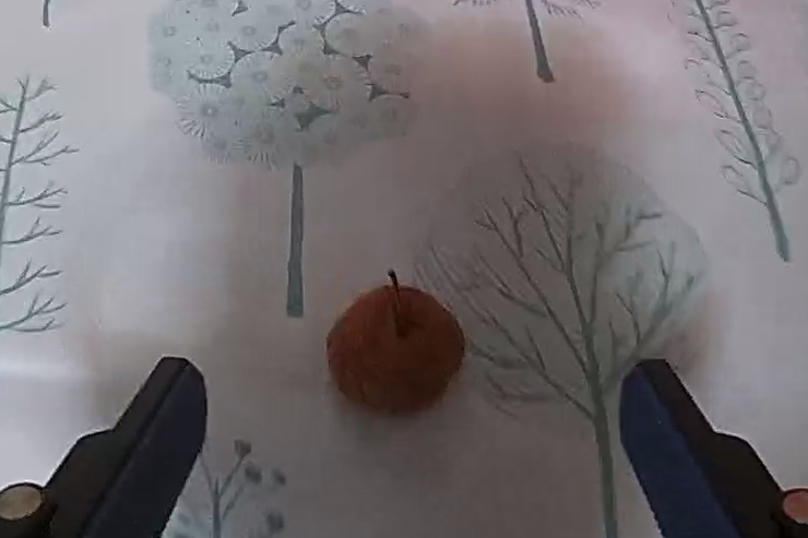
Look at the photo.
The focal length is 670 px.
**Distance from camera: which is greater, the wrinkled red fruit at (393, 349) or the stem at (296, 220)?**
The stem

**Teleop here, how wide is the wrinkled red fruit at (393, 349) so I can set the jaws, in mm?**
29 mm

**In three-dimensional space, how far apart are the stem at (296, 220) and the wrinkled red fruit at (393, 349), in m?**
0.052 m

